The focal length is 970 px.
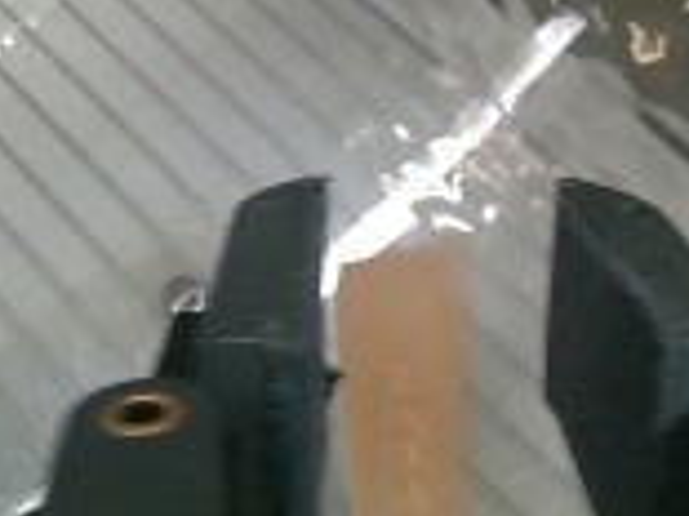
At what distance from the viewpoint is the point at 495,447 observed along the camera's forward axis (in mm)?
174

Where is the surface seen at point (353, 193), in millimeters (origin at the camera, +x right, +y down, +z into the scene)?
(2, -13, 192)

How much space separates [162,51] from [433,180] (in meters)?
0.064

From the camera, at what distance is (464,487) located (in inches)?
6.71

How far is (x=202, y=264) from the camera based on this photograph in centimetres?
18.6

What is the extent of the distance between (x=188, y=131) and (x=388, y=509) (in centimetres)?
8.6

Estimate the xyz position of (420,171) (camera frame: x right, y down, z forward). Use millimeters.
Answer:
(15, -18, 194)

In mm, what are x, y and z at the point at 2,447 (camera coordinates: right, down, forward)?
(-60, 33, 171)

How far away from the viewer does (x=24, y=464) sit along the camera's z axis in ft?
0.559

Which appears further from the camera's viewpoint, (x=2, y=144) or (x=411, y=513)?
(x=2, y=144)

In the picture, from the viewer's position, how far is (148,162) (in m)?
0.193

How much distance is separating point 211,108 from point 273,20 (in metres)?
0.026

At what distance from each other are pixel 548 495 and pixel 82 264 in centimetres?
9.6

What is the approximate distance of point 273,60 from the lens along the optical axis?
20.3cm

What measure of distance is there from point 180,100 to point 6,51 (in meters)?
0.039

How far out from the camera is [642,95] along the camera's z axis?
18.8cm

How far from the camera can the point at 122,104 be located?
0.650 feet

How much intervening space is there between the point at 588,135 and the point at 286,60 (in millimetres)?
65

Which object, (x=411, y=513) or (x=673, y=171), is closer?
(x=411, y=513)

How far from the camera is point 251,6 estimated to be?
20.8 cm
